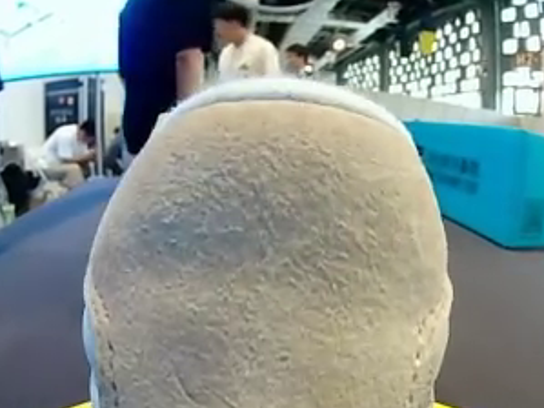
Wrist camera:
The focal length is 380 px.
Question: Which has the larger depth value, the surface at (x=439, y=90) or the shoe seen at (x=270, y=283)?
(A) the surface at (x=439, y=90)
(B) the shoe seen at (x=270, y=283)
Answer: A

Question: Ranking the surface at (x=162, y=210) and the surface at (x=510, y=141) by distance from the camera, which comes out farther?
(A) the surface at (x=510, y=141)
(B) the surface at (x=162, y=210)
Answer: A

Question: Work out how far the surface at (x=530, y=124) is from the camera's viewpoint.
(A) 723.4 cm
(B) 451.9 cm
Answer: B

Question: Who is nearer to the camera, the surface at (x=481, y=11) or the surface at (x=161, y=186)?
(A) the surface at (x=481, y=11)
(B) the surface at (x=161, y=186)
Answer: B

Question: How much distance lies between the surface at (x=288, y=250) and the shoe seen at (x=270, y=283), point to point?
Answer: 0.6 cm

